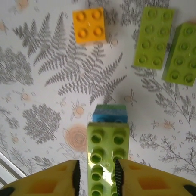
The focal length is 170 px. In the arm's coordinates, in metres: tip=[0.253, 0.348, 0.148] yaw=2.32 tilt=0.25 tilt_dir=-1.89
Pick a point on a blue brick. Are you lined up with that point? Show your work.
Blue brick: at (110, 115)
Spot straight below the gripper: (102, 142)
Error right in the picture ~ 0.004 m
Error up in the picture ~ 0.014 m
Picture right, in the arm's axes = (cos(yaw), sin(yaw)) = (cos(2.32), sin(2.32)) = (-0.681, 0.732)
Picture up, in the arm's axes = (-sin(yaw), cos(yaw)) = (-0.732, -0.681)
Move = error right * picture right + error up * picture up = 0.004 * (-0.681, 0.732) + 0.014 * (-0.732, -0.681) = (-0.013, -0.007) m
Target = tip + move = (0.253, 0.348) + (-0.013, -0.007) = (0.240, 0.341) m
Distance to move = sqrt((-0.013)**2 + (-0.007)**2) = 0.015 m
Lined up (within 0.02 m)? 0.015 < 0.02, so yes
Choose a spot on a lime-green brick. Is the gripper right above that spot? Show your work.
Lime-green brick: at (107, 161)
Spot straight below the gripper: (102, 142)
Error right in the picture ~ 0.004 m
Error up in the picture ~ -0.016 m
Picture right, in the arm's axes = (cos(yaw), sin(yaw)) = (cos(2.32), sin(2.32)) = (-0.681, 0.732)
Picture up, in the arm's axes = (-sin(yaw), cos(yaw)) = (-0.732, -0.681)
Move = error right * picture right + error up * picture up = 0.004 * (-0.681, 0.732) + (-0.016) * (-0.732, -0.681) = (0.009, 0.014) m
Target = tip + move = (0.253, 0.348) + (0.009, 0.014) = (0.262, 0.362) m
Distance to move = sqrt(0.009**2 + 0.014**2) = 0.017 m
Lined up (within 0.02 m)? 0.017 < 0.02, so yes
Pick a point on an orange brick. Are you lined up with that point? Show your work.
Orange brick: at (88, 25)
Spot straight below the gripper: (102, 142)
Error right in the picture ~ -0.018 m
Error up in the picture ~ 0.095 m
Picture right, in the arm's axes = (cos(yaw), sin(yaw)) = (cos(2.32), sin(2.32)) = (-0.681, 0.732)
Picture up, in the arm's axes = (-sin(yaw), cos(yaw)) = (-0.732, -0.681)
Move = error right * picture right + error up * picture up = -0.018 * (-0.681, 0.732) + 0.095 * (-0.732, -0.681) = (-0.057, -0.078) m
Target = tip + move = (0.253, 0.348) + (-0.057, -0.078) = (0.196, 0.270) m
Distance to move = sqrt((-0.057)**2 + (-0.078)**2) = 0.097 m
Lined up (within 0.02 m)? 0.097 >= 0.02, so no
